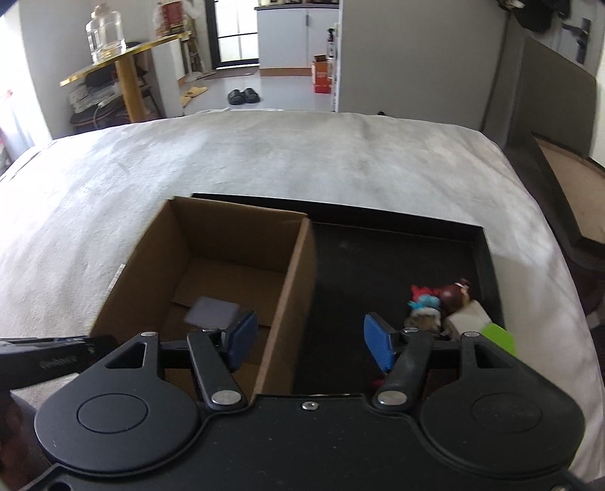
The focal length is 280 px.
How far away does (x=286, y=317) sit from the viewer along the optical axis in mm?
199

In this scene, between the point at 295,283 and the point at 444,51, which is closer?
the point at 295,283

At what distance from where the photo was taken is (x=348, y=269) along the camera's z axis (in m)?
0.330

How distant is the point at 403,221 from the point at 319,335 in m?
0.181

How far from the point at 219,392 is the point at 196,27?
3.483 metres

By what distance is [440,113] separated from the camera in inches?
54.72

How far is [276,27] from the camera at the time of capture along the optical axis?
193.8 centimetres

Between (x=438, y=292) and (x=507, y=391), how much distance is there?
0.267 m

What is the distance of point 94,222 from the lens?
394 mm

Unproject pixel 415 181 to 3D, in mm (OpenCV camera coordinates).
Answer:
(183, -119, 458)

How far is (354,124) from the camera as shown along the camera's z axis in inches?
23.72

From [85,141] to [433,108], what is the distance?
1.692 metres

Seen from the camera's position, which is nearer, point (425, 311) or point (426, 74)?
point (425, 311)

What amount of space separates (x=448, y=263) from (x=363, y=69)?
1368 mm

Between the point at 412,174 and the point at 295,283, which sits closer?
the point at 295,283

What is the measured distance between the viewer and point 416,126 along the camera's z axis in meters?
0.594

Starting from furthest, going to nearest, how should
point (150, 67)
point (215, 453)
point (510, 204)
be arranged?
point (150, 67)
point (510, 204)
point (215, 453)

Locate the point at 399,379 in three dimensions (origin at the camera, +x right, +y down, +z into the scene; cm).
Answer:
(2.3, 3.3, 6.4)

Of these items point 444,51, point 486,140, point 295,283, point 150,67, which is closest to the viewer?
point 295,283

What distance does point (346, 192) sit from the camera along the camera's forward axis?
437 millimetres

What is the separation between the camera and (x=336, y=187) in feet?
1.470

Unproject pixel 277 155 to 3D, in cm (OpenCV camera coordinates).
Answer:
(-6.3, -18.1, 51.9)

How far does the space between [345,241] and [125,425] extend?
329 mm
